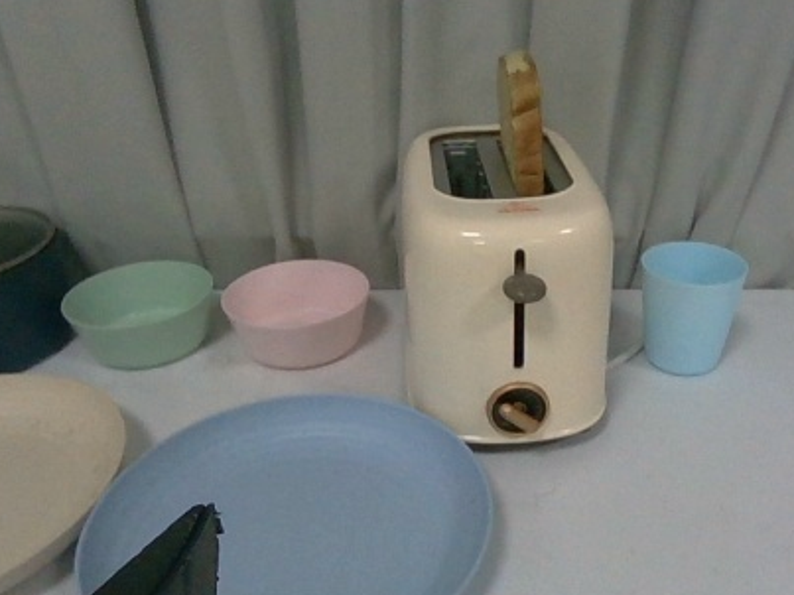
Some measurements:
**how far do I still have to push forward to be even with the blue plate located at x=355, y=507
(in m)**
0.281 meters

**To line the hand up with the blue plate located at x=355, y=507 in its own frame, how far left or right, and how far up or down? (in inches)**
left: 2.4 inches and down: 10.1 inches

